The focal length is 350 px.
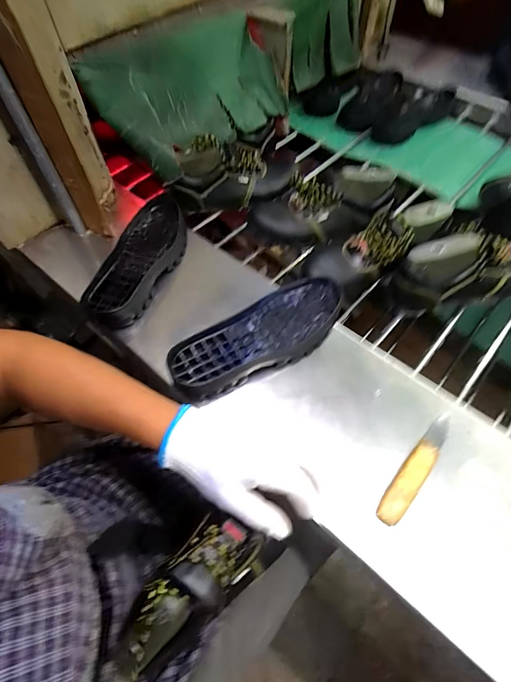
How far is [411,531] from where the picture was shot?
15.90 inches

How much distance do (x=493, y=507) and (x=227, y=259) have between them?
1.789ft

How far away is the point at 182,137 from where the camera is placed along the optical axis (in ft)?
2.232

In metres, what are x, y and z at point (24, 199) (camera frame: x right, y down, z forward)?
(-0.384, -0.236, 0.588)

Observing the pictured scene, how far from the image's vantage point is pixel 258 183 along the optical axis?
688 mm

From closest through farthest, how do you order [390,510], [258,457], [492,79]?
[390,510] → [258,457] → [492,79]

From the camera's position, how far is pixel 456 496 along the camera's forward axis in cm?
41.9

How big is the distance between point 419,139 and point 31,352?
935 millimetres

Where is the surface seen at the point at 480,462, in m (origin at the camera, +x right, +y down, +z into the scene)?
(0.272, 0.147, 0.428)

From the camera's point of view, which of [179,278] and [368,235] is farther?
[179,278]

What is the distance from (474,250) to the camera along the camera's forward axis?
51.0 cm

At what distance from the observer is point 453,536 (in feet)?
1.319

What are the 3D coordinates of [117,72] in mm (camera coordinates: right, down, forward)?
(-221, -429, 565)

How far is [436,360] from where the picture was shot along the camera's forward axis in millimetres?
988

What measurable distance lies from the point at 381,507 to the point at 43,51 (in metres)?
0.683

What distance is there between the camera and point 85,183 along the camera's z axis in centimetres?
57.0

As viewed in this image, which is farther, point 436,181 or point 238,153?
point 436,181

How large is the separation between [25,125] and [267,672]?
1224 millimetres

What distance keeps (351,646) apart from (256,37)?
1356mm

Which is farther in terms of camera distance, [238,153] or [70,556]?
[238,153]

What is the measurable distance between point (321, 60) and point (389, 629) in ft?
4.641

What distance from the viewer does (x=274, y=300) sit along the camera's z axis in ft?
1.822

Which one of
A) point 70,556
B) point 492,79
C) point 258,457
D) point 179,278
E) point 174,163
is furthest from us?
point 492,79
